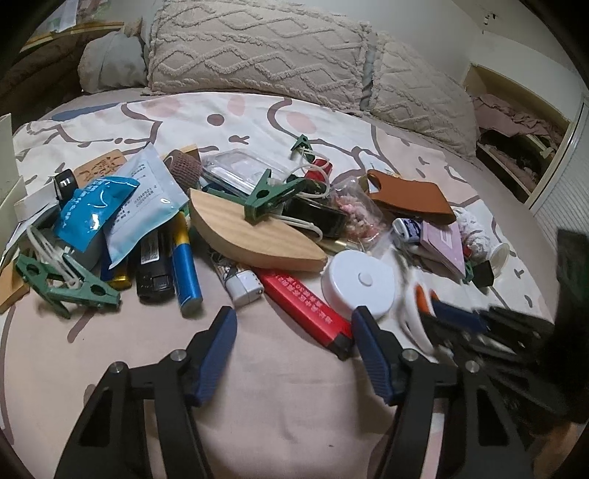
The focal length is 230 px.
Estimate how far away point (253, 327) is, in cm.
11.8
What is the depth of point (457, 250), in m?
0.189
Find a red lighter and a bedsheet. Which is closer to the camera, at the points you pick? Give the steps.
Red lighter: pixel (332, 331), depth ~ 11.7 cm
Bedsheet: pixel (289, 409), depth ~ 9.2 cm
Compare the depths: 9.2 < 11.7
Closer to the camera: bedsheet
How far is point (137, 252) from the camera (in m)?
0.124
